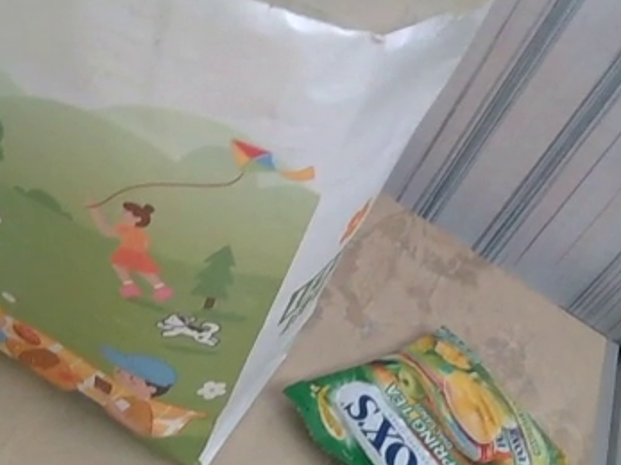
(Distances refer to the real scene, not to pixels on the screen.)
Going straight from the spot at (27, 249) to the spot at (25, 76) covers 8.4 centimeters.
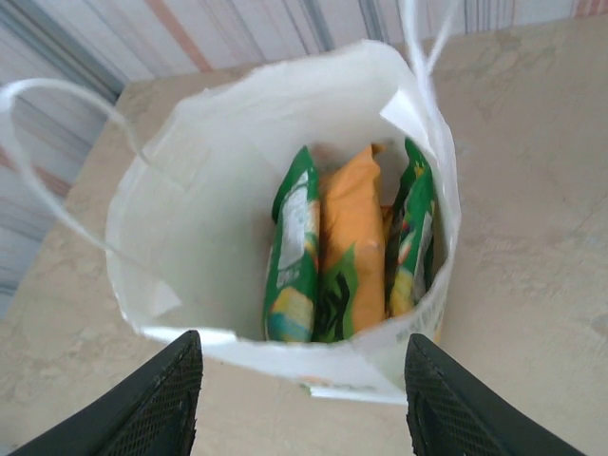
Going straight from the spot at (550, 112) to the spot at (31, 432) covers 80.4 centimeters.
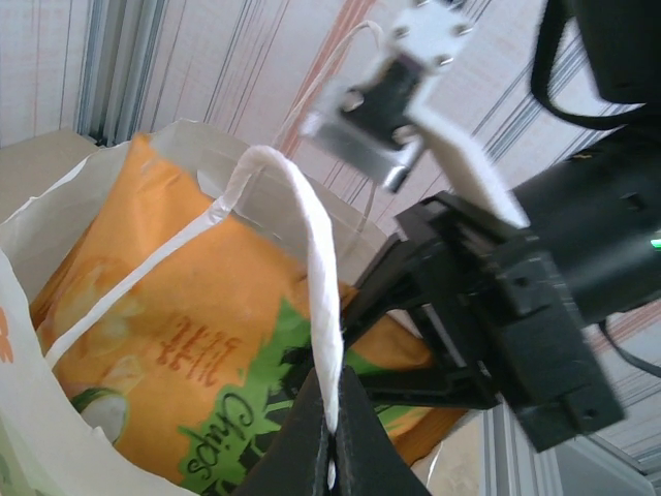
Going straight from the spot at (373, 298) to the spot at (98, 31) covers 55.4 centimeters.
